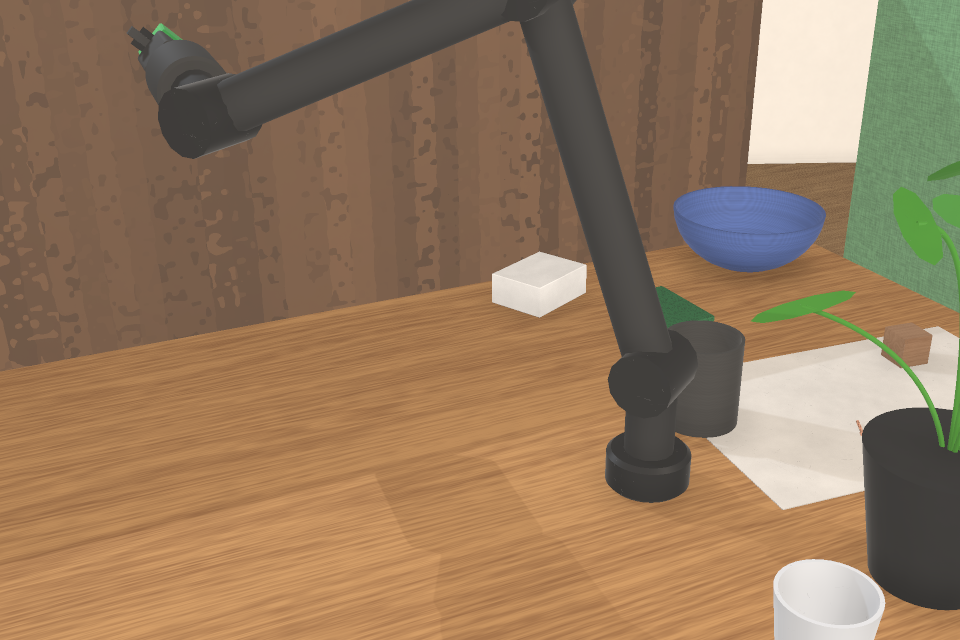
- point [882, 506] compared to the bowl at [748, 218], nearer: point [882, 506]
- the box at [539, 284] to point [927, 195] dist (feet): 1.9
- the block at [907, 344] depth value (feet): 3.8
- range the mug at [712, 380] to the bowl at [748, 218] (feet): 1.8
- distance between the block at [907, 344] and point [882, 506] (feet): 1.3
